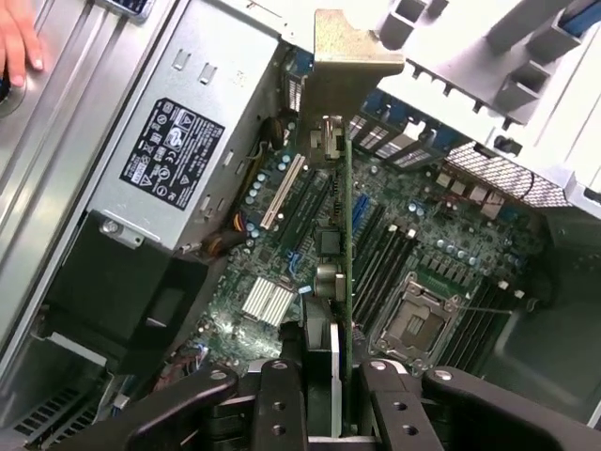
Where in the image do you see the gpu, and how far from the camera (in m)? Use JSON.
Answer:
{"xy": [345, 236], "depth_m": 0.127}

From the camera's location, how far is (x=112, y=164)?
0.827 feet

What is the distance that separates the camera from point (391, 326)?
404 mm

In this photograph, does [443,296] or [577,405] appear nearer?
[577,405]

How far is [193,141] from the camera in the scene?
9.95 inches

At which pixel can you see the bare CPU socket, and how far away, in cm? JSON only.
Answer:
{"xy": [418, 319], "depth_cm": 40.5}

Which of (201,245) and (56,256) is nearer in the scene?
(56,256)

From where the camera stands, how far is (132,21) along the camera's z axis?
1.350 ft

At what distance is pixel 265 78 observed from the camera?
265 millimetres

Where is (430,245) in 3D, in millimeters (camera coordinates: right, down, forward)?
(143, 17, 404)

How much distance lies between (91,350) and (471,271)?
14.62 inches

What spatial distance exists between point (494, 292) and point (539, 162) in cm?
19.4

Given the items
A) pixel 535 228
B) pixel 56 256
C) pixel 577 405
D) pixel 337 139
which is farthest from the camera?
pixel 535 228

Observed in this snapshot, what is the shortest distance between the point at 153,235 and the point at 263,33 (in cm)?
15.8

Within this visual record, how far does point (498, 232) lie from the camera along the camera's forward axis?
406 mm

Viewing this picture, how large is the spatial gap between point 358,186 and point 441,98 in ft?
0.52

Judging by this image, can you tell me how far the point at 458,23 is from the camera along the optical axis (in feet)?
1.35

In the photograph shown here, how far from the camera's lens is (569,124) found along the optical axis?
1.391 feet

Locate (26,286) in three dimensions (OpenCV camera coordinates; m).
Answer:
(-0.316, 0.065, 0.423)
